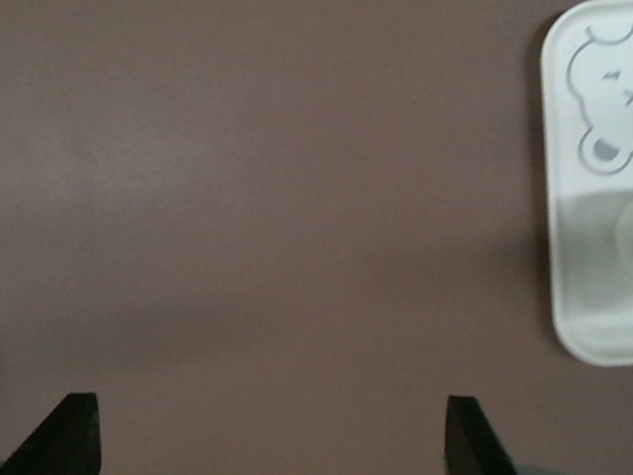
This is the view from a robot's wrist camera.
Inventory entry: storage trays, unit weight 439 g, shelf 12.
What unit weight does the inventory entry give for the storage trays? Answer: 439 g
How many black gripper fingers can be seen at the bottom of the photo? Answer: There are two black gripper fingers.
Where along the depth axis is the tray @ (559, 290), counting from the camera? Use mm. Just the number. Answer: 371
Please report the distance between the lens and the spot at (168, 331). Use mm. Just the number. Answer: 409
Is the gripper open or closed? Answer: It is open.
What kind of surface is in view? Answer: A plain brown surface
